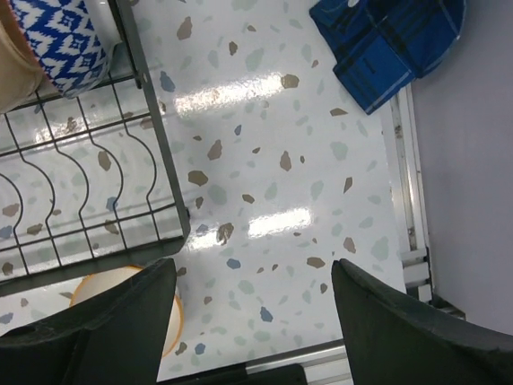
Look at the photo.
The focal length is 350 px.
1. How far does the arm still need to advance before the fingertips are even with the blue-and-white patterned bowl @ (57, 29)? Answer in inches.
about 6.6 in
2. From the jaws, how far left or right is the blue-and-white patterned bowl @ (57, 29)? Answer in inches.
left by 5.2 in
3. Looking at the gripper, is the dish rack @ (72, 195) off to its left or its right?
left
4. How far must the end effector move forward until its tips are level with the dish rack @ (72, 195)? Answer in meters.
about 0.176 m
